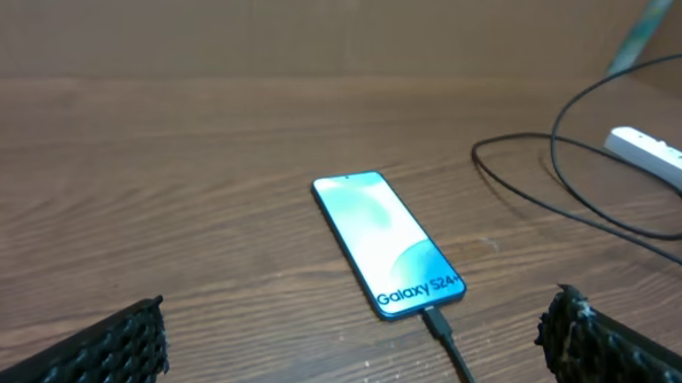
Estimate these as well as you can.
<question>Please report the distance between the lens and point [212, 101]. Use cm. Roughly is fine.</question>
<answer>About 48 centimeters.</answer>
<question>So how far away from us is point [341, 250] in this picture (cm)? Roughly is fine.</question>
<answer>About 30 centimeters.</answer>
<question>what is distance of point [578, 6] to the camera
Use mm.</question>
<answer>About 709 millimeters.</answer>
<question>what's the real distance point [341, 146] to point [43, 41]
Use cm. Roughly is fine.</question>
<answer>About 38 centimeters.</answer>
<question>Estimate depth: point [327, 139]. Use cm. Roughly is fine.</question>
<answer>About 44 centimeters.</answer>
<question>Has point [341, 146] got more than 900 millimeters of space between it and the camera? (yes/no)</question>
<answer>No.</answer>
